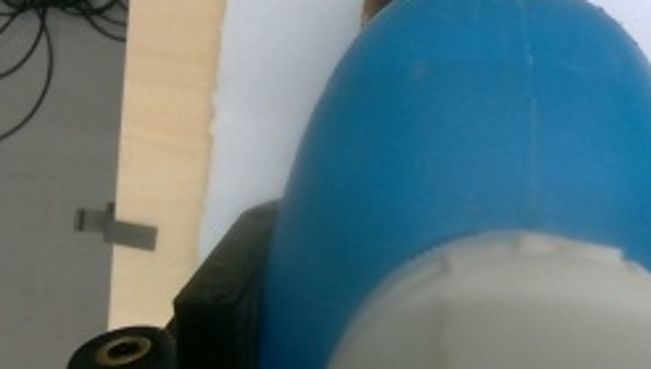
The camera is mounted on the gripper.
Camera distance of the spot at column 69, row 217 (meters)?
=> ~1.23 meters.
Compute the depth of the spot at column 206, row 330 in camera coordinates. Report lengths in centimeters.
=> ~9 centimeters.
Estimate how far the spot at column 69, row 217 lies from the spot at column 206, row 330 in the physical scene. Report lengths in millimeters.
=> ~1243 millimeters.
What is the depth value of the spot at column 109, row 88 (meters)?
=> ~1.20 meters.
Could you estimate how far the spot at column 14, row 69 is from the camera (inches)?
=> ~48 inches.
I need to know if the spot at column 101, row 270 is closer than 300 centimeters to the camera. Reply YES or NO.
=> YES.
